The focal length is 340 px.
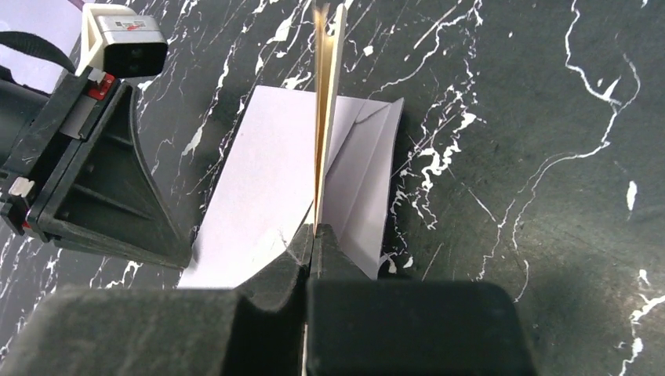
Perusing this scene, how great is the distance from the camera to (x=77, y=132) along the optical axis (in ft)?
0.623

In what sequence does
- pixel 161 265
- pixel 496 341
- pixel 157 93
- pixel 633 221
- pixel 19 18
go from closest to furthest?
pixel 496 341, pixel 633 221, pixel 161 265, pixel 157 93, pixel 19 18

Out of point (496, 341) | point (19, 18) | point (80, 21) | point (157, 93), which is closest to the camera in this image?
point (496, 341)

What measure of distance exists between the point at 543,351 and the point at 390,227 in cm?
7.6

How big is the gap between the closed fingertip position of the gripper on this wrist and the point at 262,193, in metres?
0.076

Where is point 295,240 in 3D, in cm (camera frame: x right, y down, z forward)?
(-1.3, 1.7, 12.0)

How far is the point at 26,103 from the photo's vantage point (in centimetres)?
18.6

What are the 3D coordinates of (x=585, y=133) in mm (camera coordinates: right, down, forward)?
(98, -23, 131)

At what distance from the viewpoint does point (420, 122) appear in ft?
0.557

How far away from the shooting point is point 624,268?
4.56 inches

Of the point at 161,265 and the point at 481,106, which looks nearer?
the point at 481,106

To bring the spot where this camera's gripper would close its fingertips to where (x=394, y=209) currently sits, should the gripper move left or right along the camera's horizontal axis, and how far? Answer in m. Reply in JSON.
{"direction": "right", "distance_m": 0.037}

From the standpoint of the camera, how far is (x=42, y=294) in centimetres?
34.8

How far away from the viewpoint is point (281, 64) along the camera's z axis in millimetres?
236

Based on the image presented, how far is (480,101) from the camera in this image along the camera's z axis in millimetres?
156

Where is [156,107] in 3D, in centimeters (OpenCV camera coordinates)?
(-16.5, -7.8, 31.6)

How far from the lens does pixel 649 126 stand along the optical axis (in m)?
0.121

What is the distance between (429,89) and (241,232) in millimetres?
139

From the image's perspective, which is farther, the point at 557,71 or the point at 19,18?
the point at 19,18

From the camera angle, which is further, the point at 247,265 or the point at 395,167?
the point at 247,265

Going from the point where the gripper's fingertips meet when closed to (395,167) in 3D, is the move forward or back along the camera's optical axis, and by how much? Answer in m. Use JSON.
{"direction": "forward", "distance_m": 0.022}

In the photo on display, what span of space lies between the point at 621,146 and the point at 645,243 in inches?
1.41

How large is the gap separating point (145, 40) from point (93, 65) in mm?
37

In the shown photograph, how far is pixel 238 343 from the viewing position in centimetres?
3.7

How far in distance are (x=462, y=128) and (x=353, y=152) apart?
0.057 metres

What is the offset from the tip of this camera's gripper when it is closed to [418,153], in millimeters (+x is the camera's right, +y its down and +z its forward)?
(50, -36, 17)

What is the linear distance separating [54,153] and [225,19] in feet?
0.574
